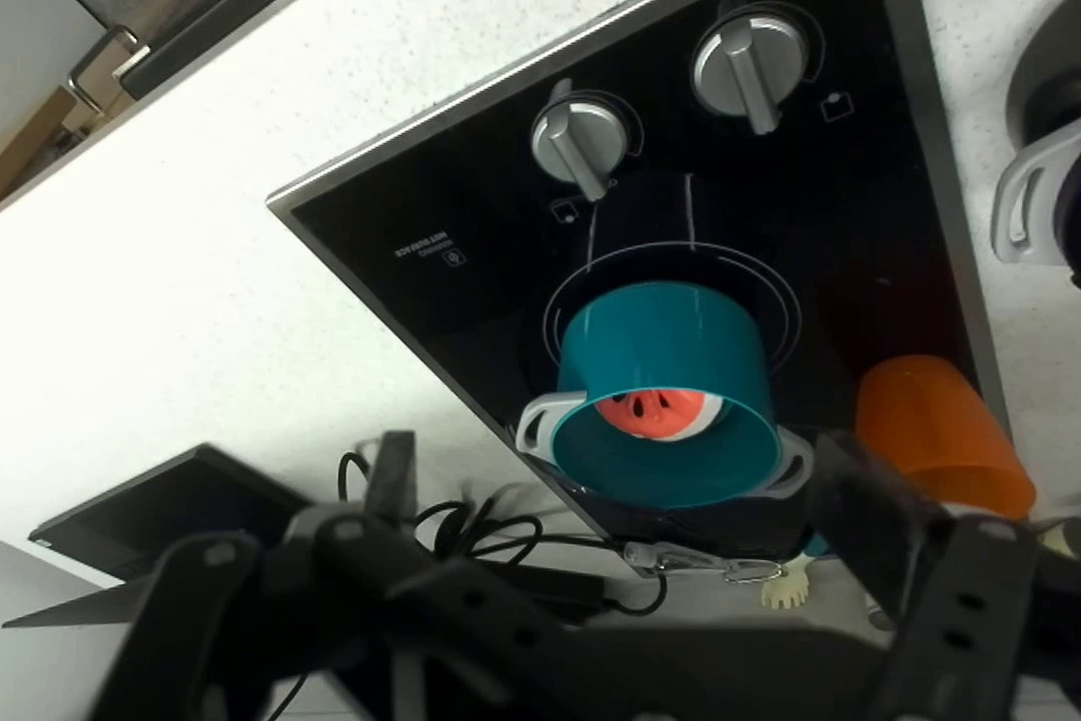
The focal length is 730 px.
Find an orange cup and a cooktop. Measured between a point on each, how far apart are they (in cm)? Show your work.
Orange cup: pixel (930, 429), depth ≈ 36.0 cm
Cooktop: pixel (770, 98), depth ≈ 29.7 cm
Offset in the image plane ≈ 17.4 cm
Depth offset = 36.0 - 29.7 = 6.3 cm
Distance = sqrt(offset in the image plane^2 + depth offset^2) = sqrt(17.4^2 + 6.3^2) = 18.5 cm
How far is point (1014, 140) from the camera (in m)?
0.28
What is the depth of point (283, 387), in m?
0.54
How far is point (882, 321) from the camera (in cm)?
40.2
